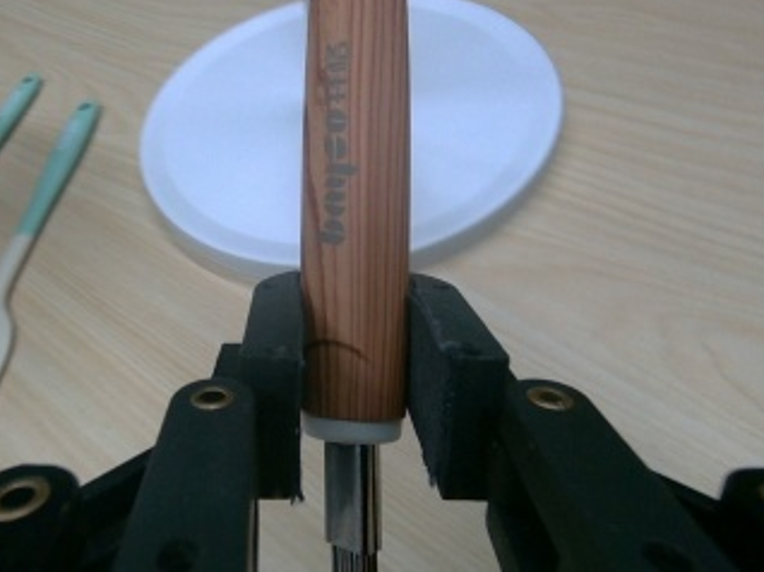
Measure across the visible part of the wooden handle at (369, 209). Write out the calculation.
Real size ≈ 1.7 cm
Opposite edges: (303, 209), (407, 209)
Apparent size = 407 - 303 = 104 px
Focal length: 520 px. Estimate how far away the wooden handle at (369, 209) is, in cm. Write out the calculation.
Depth = focal length · real size / apparent size = 520 · 1.7 / 104 = 8.5 cm
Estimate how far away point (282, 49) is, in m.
0.299
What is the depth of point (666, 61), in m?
0.254
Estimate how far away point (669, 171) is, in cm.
21.7
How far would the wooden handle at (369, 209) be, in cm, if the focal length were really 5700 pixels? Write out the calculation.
Depth = focal length · real size / apparent size = 5700 · 1.7 / 104 = 93.2 cm
